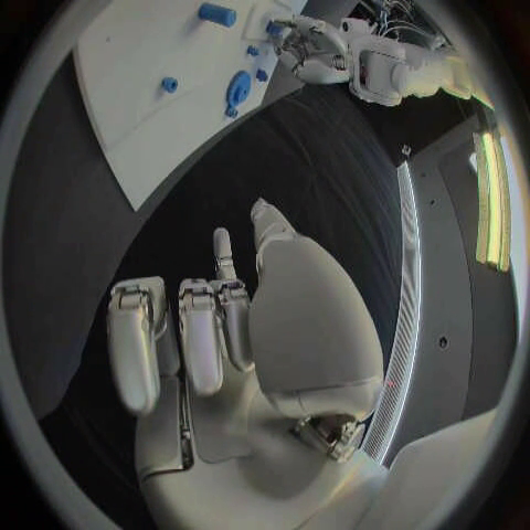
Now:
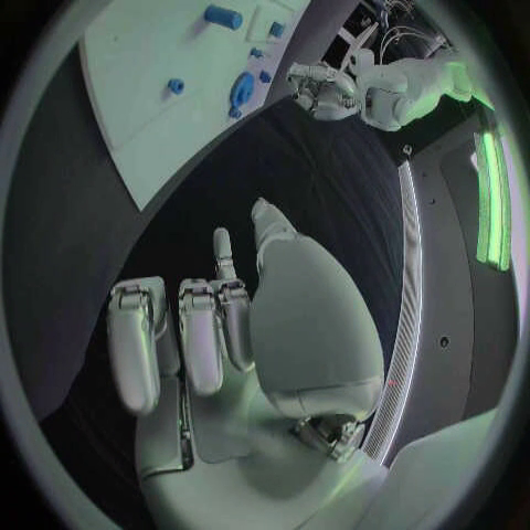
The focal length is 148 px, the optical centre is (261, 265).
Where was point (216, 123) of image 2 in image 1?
[212, 122]
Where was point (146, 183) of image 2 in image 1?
[141, 183]
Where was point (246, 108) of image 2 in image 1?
[243, 107]
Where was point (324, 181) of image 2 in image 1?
[322, 182]
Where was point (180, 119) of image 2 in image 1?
[175, 118]
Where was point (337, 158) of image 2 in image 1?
[335, 159]
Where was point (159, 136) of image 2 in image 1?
[154, 135]
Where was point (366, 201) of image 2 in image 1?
[364, 202]
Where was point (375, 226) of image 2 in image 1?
[374, 227]
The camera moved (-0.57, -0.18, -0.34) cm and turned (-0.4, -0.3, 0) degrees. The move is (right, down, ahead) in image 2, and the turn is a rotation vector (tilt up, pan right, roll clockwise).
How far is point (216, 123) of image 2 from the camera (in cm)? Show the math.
Match in image 1: (212, 122)
Lens distortion: too large to triangulate
Depth ≈ 23.0 cm
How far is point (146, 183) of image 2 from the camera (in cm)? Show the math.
Match in image 1: (141, 183)
Lens distortion: too large to triangulate
Depth ≈ 16.3 cm
